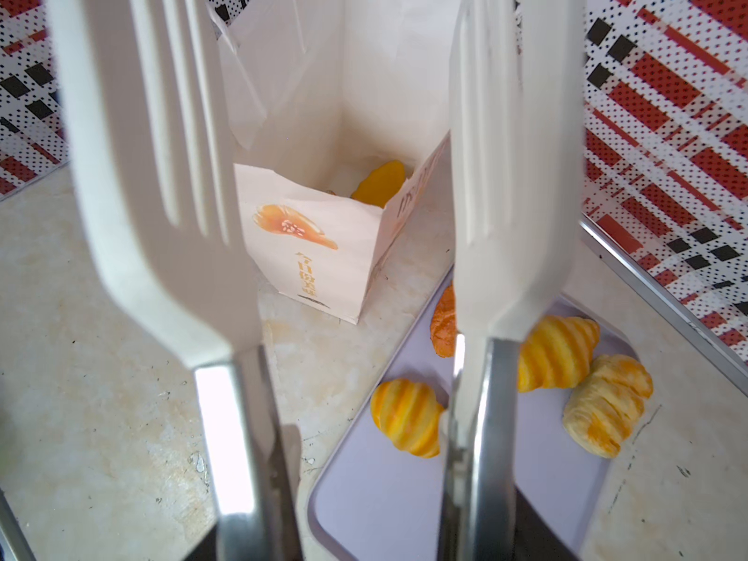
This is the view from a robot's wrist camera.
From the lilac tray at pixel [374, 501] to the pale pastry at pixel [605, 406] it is 0.27 m.
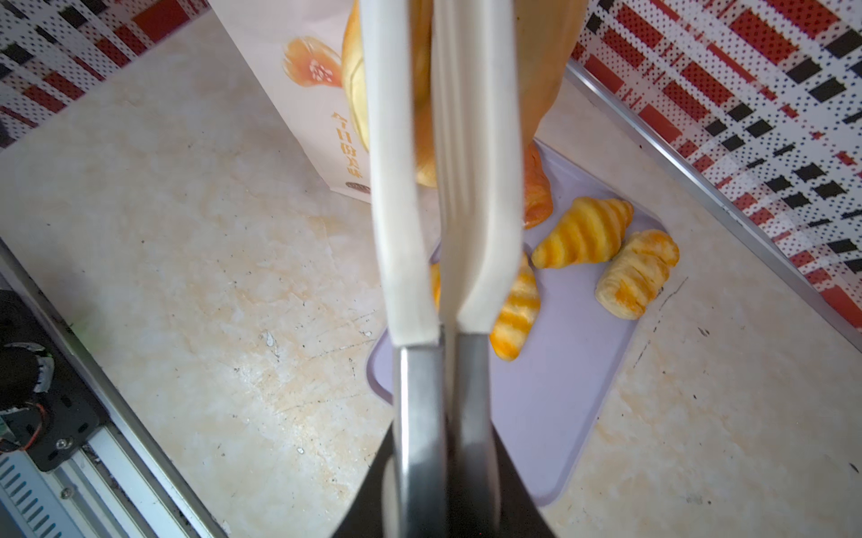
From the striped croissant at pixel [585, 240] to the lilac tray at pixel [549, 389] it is 0.18 m.
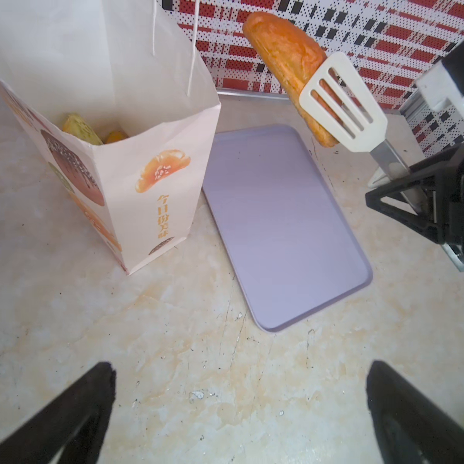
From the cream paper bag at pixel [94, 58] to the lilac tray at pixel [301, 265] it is 0.43 m.
